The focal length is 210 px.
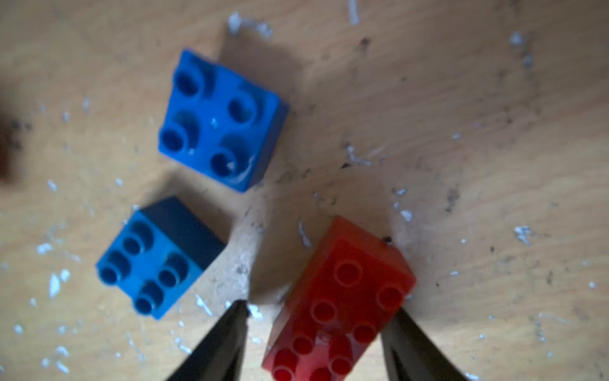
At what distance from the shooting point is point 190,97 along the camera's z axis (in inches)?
2.46

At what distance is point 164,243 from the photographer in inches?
2.98

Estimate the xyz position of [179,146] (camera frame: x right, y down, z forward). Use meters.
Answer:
(-0.040, -0.013, 0.068)

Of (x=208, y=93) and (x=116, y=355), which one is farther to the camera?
(x=116, y=355)

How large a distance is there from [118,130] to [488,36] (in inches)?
5.52

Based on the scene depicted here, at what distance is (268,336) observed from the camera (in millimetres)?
104

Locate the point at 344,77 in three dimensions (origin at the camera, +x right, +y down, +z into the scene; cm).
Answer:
(1.4, -3.7, 7.6)

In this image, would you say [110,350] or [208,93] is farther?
[110,350]

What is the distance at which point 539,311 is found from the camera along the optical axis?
8.9cm

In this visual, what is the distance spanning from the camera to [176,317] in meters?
0.106

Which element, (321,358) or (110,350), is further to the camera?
(110,350)

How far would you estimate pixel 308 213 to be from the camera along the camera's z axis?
8.8 cm

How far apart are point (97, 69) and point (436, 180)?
0.448ft

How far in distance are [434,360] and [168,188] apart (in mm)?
111

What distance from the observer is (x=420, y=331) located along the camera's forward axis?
74 mm

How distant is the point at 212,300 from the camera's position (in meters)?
0.102

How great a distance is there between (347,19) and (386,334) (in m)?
0.114

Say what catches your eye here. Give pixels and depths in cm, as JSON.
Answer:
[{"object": "long red brick", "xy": [339, 297], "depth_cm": 7.1}]
